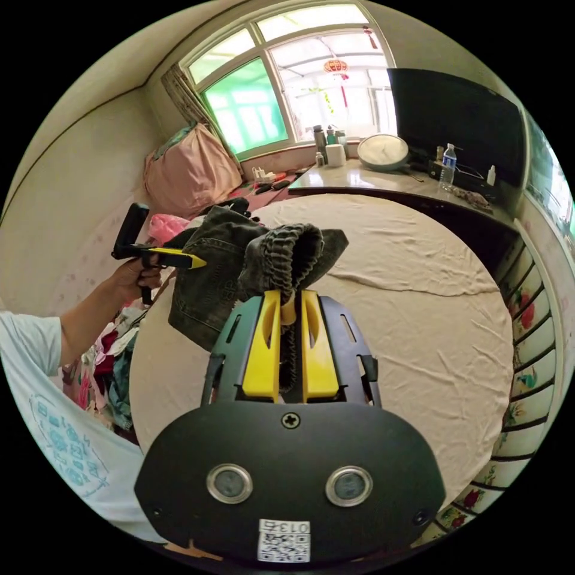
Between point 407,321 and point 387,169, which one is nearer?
point 407,321

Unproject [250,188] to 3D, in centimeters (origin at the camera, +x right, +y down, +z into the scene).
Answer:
(-33.6, -90.1, 128.0)

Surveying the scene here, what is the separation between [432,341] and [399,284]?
0.500 feet

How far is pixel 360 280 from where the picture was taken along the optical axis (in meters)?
0.38

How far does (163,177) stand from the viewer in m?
1.21

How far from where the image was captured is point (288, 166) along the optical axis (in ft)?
3.94

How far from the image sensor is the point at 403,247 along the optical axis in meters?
0.40

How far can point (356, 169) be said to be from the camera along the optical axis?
76.0 cm

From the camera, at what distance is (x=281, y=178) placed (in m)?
1.18

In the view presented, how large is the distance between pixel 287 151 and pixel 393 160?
88.0 cm

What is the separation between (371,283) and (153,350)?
2.235ft

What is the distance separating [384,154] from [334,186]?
1.406 feet

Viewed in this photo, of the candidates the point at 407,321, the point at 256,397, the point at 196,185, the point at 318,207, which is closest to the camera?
the point at 256,397

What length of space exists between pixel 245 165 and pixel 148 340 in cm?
169.0

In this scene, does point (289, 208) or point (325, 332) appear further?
point (289, 208)

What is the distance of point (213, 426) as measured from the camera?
0.04m

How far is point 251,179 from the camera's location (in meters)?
1.45

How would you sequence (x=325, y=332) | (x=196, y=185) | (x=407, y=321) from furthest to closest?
(x=196, y=185) → (x=407, y=321) → (x=325, y=332)

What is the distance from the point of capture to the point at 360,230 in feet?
1.59

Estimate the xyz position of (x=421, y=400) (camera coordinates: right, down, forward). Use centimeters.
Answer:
(23.6, 19.1, 20.3)

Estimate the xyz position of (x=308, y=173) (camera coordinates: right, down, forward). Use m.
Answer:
(0.117, -0.713, 0.861)

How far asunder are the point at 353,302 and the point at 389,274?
4.95 inches

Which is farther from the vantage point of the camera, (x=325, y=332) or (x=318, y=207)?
(x=318, y=207)
